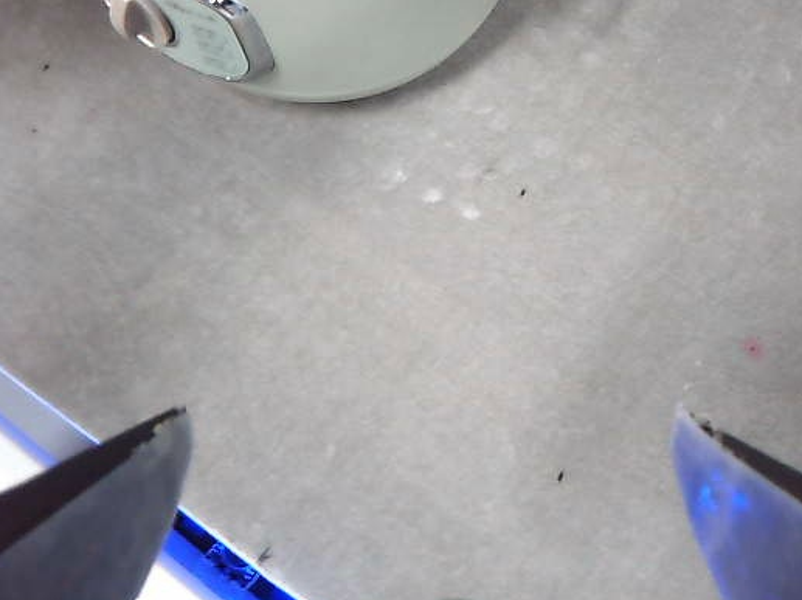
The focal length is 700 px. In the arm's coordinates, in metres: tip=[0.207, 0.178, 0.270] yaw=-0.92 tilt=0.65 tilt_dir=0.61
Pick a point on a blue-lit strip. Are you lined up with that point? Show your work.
Blue-lit strip: at (235, 575)
Going straight down, the gripper lands at: (425, 471)
Offset right in the image ≈ -0.019 m
Offset up in the image ≈ -0.018 m
Image right, in the arm's axes = (cos(yaw), sin(yaw)) = (cos(-0.92), sin(-0.92)) = (0.606, -0.796)
Image up, in the arm's axes = (-sin(yaw), cos(yaw)) = (0.796, 0.606)
Move = offset right × image right + offset up × image up = -0.019 × (0.606, -0.796) + (-0.018) × (0.796, 0.606) = (-0.026, 0.004) m
Goal = tip + move = (0.207, 0.178) + (-0.026, 0.004) = (0.181, 0.182) m
Length of the move = √((-0.026)² + 0.004²) = 0.026 m
Lined up (within 0.02 m)? 0.026 ≥ 0.02, so no
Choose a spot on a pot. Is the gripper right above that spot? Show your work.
Pot: at (343, 31)
Going straight down, the gripper lands at: (425, 471)
Offset right in the image ≈ -0.046 m
Offset up in the image ≈ 0.210 m
Image right, in the arm's axes = (cos(yaw), sin(yaw)) = (cos(-0.92), sin(-0.92)) = (0.606, -0.796)
Image up, in the arm's axes = (-sin(yaw), cos(yaw)) = (0.796, 0.606)
Move = offset right × image right + offset up × image up = -0.046 × (0.606, -0.796) + 0.210 × (0.796, 0.606) = (0.139, 0.164) m
Goal = tip + move = (0.207, 0.178) + (0.139, 0.164) = (0.346, 0.342) m
Length of the move = √(0.139² + 0.164²) = 0.215 m
Lined up (within 0.02 m)? 0.215 ≥ 0.02, so no
